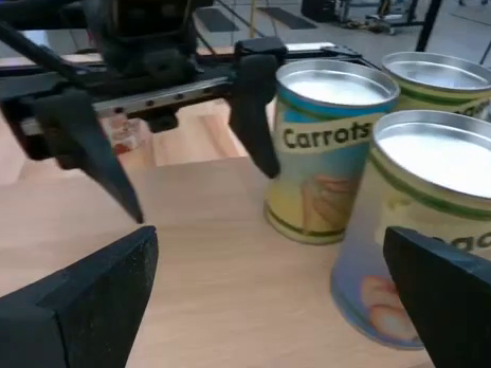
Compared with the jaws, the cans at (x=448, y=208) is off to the right.
